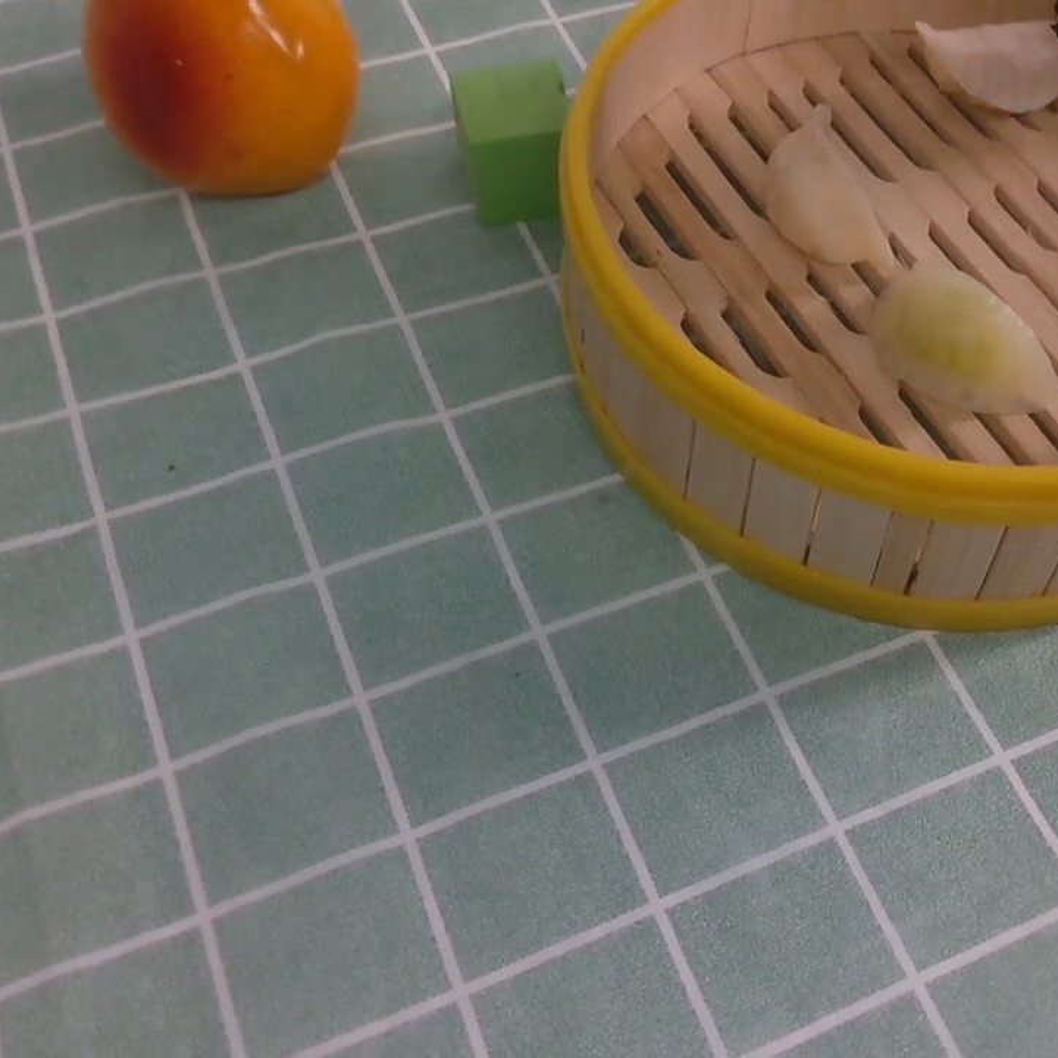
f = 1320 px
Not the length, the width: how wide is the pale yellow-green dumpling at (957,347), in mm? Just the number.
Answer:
30
